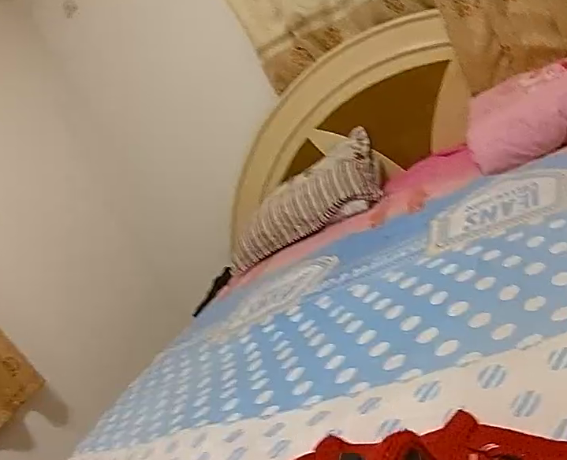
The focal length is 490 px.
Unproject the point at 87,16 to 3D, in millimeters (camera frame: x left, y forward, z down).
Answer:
(1011, 2157, -1114)

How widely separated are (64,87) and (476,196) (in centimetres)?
221.4

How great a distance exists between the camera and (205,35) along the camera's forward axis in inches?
75.65

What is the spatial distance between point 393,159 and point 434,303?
1.15 meters

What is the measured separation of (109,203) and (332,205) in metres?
1.30

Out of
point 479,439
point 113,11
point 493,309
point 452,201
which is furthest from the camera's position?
point 113,11

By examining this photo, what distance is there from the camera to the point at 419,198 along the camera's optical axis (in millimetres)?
1260

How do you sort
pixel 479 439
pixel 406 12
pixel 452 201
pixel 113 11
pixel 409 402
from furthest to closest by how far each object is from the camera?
pixel 113 11 → pixel 406 12 → pixel 452 201 → pixel 409 402 → pixel 479 439

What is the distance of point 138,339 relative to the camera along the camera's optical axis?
219.8cm

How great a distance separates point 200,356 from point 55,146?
1687 mm

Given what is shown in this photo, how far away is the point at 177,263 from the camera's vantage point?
2394 millimetres

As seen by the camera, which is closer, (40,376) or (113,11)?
(40,376)

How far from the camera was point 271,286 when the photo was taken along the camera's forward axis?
4.316 ft

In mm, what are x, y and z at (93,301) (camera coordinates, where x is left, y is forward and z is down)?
(876, 2107, 283)

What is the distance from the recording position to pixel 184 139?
2.14m

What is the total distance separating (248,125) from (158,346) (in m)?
1.11

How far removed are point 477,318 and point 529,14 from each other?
124.2cm

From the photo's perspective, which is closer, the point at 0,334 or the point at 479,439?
the point at 479,439

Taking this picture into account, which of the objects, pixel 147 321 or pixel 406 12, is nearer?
pixel 406 12

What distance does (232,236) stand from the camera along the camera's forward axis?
85.94 inches

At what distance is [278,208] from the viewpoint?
67.17 inches

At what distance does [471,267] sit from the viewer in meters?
0.69

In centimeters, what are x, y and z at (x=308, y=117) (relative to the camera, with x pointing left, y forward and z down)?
(-8.3, 181.3, -42.5)
